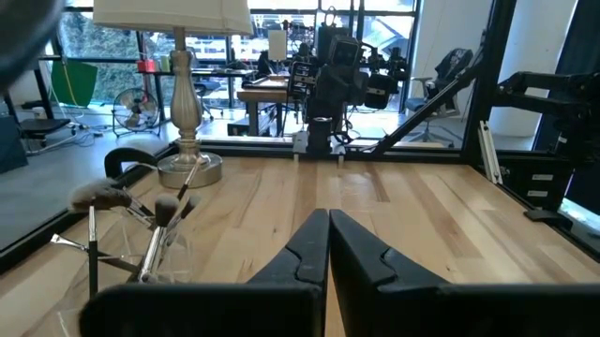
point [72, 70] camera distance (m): 4.1
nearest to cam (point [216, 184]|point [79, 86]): point [216, 184]
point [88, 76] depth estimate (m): 4.1
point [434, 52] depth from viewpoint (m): 3.8
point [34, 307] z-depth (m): 0.3
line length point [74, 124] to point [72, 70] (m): 0.7
